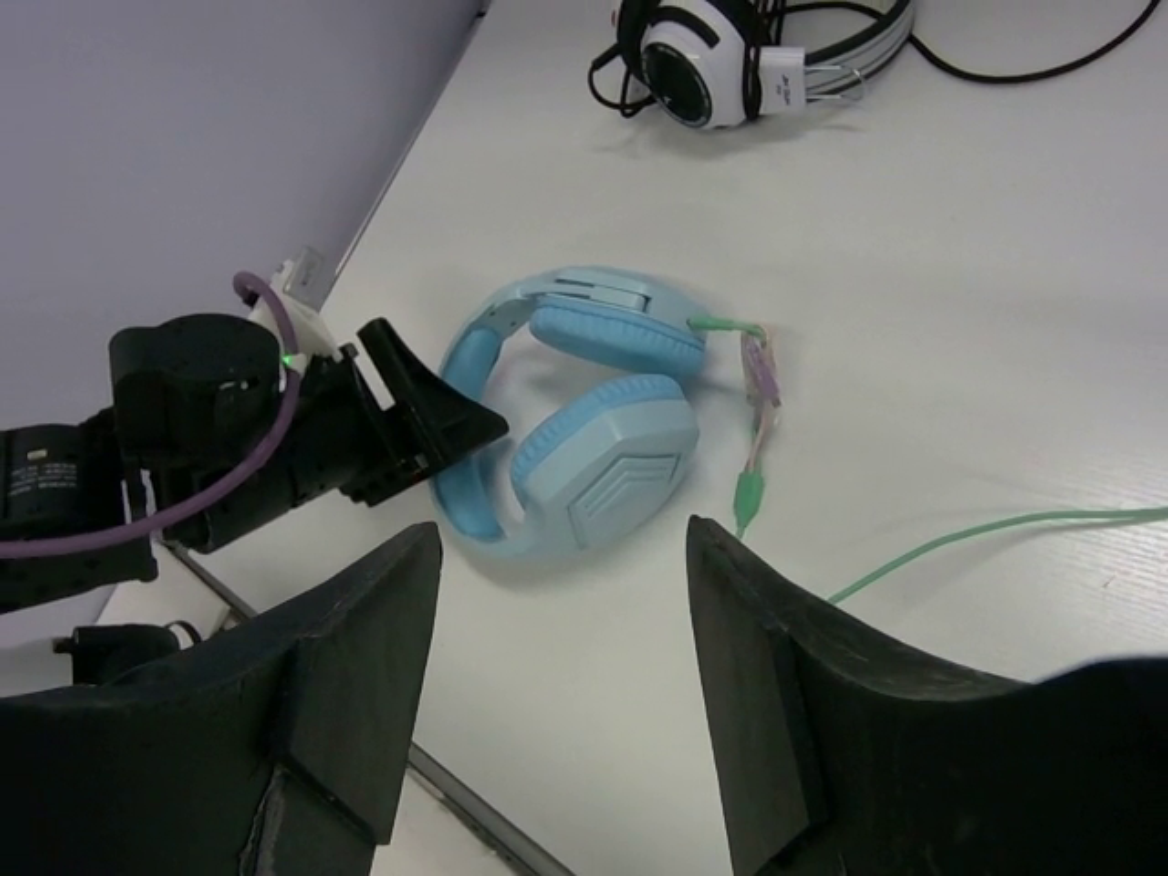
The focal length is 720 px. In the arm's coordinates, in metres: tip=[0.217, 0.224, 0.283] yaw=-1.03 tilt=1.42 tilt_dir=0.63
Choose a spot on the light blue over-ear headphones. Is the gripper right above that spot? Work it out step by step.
Light blue over-ear headphones: at (603, 464)
Going straight down, the gripper lands at: (853, 712)
Error right in the picture ≈ -0.081 m
Error up in the picture ≈ 0.114 m
Picture right, in the arm's axes = (cos(yaw), sin(yaw)) = (cos(-1.03), sin(-1.03)) = (0.515, -0.857)
Picture up, in the arm's axes = (-sin(yaw), cos(yaw)) = (0.857, 0.515)
Move = error right × picture right + error up × picture up = -0.081 × (0.515, -0.857) + 0.114 × (0.857, 0.515) = (0.056, 0.128) m
Goal = tip + move = (0.217, 0.224) + (0.056, 0.128) = (0.273, 0.352) m
Distance to move = √(0.056² + 0.128²) = 0.140 m
Lined up (within 0.02 m)? 0.140 ≥ 0.02, so no
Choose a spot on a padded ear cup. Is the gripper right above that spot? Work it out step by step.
Padded ear cup: at (597, 333)
Going straight down, the gripper lands at: (853, 712)
Error right in the picture ≈ -0.083 m
Error up in the picture ≈ 0.199 m
Picture right, in the arm's axes = (cos(yaw), sin(yaw)) = (cos(-1.03), sin(-1.03)) = (0.515, -0.857)
Picture up, in the arm's axes = (-sin(yaw), cos(yaw)) = (0.857, 0.515)
Move = error right × picture right + error up × picture up = -0.083 × (0.515, -0.857) + 0.199 × (0.857, 0.515) = (0.128, 0.174) m
Goal = tip + move = (0.217, 0.224) + (0.128, 0.174) = (0.345, 0.398) m
Distance to move = √(0.128² + 0.174²) = 0.216 m
Lined up (within 0.02 m)? 0.216 ≥ 0.02, so no
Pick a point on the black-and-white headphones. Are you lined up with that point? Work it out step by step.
Black-and-white headphones: at (707, 59)
Going straight down, the gripper lands at: (853, 712)
Error right in the picture ≈ 0.003 m
Error up in the picture ≈ 0.387 m
Picture right, in the arm's axes = (cos(yaw), sin(yaw)) = (cos(-1.03), sin(-1.03)) = (0.515, -0.857)
Picture up, in the arm's axes = (-sin(yaw), cos(yaw)) = (0.857, 0.515)
Move = error right × picture right + error up × picture up = 0.003 × (0.515, -0.857) + 0.387 × (0.857, 0.515) = (0.333, 0.197) m
Goal = tip + move = (0.217, 0.224) + (0.333, 0.197) = (0.550, 0.421) m
Distance to move = √(0.333² + 0.197²) = 0.387 m
Lined up (within 0.02 m)? 0.387 ≥ 0.02, so no
